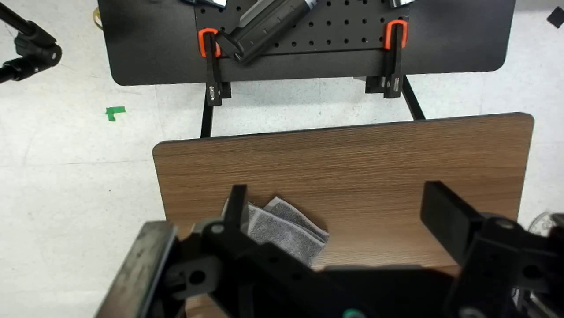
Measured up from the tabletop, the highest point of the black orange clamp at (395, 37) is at 2.6 cm.
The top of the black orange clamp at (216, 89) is 3.9 cm above the tabletop.
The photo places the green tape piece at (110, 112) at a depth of 120.9 cm.
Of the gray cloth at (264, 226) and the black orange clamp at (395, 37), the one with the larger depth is the gray cloth.
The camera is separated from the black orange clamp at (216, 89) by 48.1 cm.
